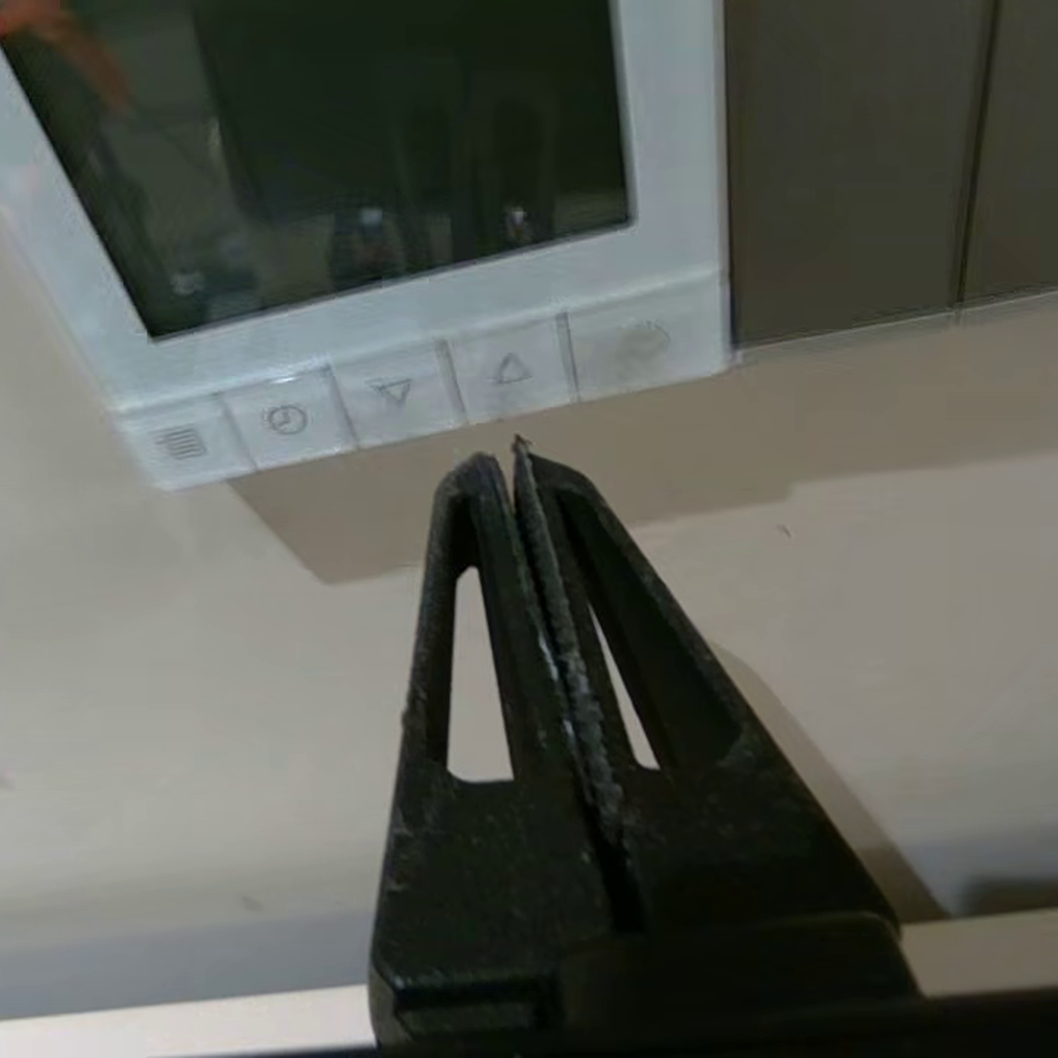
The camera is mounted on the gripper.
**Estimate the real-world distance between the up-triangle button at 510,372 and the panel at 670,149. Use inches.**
approx 1.3 inches

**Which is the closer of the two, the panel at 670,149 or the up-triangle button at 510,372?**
Should be the panel.

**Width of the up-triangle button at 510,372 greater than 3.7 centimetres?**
no

